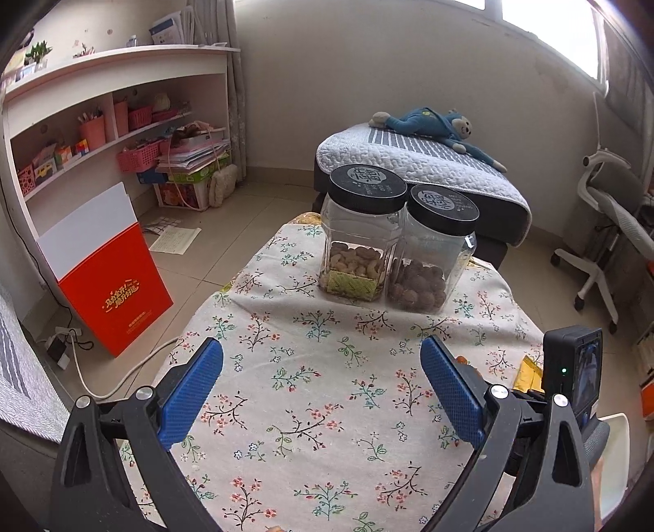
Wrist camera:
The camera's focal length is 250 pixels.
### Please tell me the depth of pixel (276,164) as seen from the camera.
Roughly 120.7 centimeters.

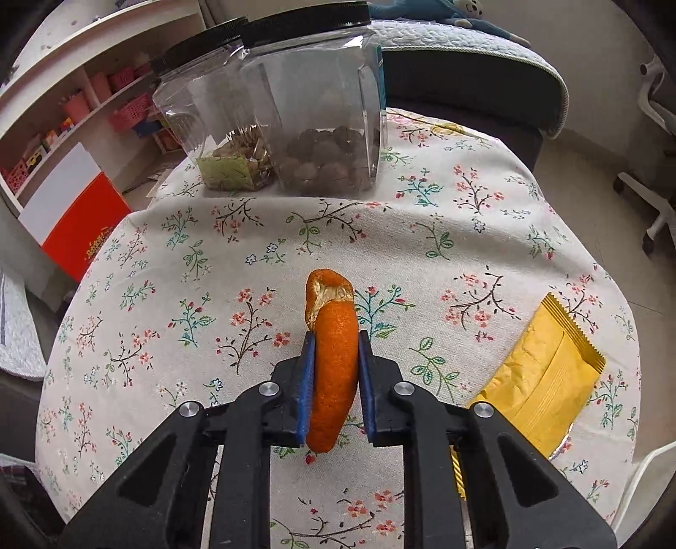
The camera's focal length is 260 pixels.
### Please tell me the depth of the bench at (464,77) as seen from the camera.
Roughly 28.4 centimeters.

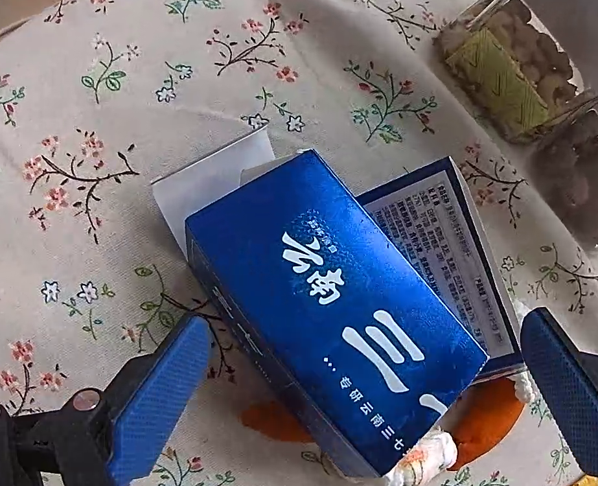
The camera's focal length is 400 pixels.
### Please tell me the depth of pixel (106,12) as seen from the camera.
Roughly 17.0 centimeters.

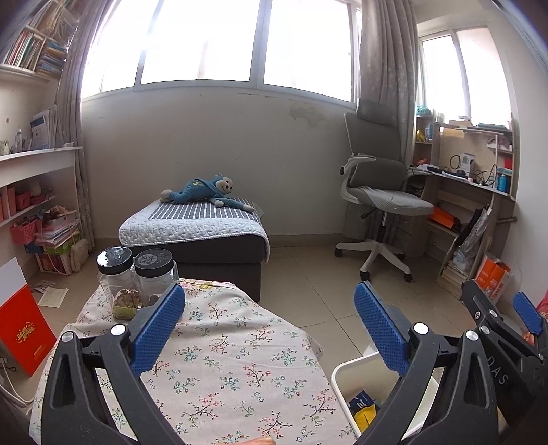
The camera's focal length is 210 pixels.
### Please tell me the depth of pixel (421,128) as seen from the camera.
Roughly 138.7 centimeters.

